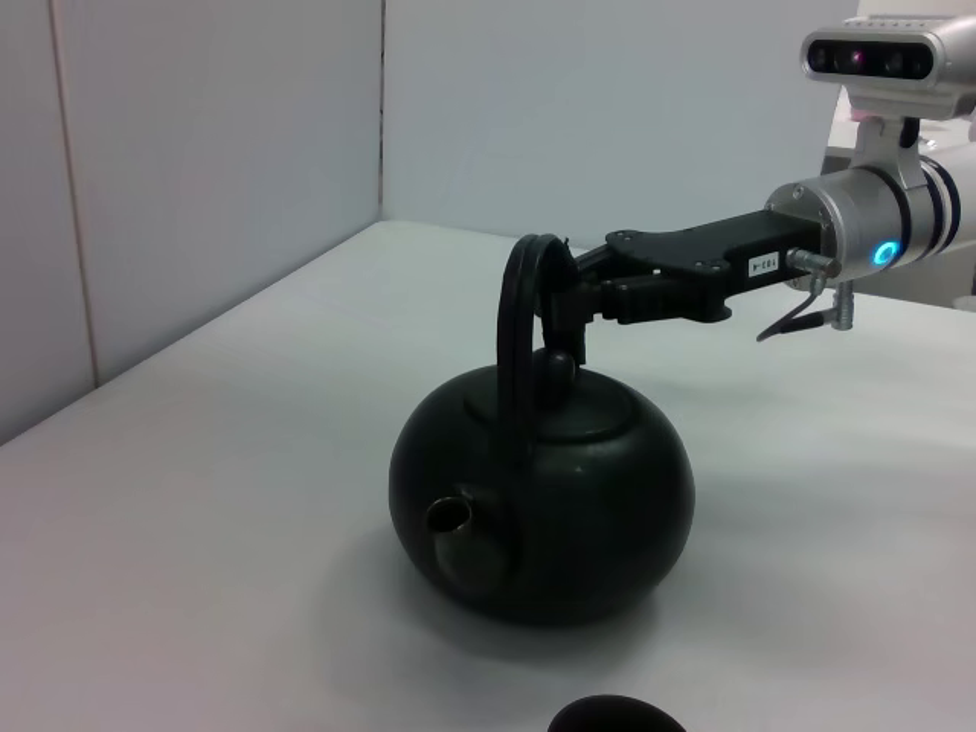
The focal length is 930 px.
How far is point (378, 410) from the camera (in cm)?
56.7
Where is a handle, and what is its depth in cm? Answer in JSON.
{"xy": [540, 267], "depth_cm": 37.8}
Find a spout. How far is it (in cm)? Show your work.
Position in the image: (473, 557)
Endpoints: (437, 565), (485, 531)
Span in the image = √((485 − 437)² + (565 − 531)²) = 59 px
Real span ≈ 2.3 cm
Distance = focal length × real span ÷ span in the image = 930 × 2.3 ÷ 59 = 36.3 cm
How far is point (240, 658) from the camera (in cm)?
37.5
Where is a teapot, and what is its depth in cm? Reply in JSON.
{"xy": [543, 488], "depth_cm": 35.8}
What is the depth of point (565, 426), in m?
0.38
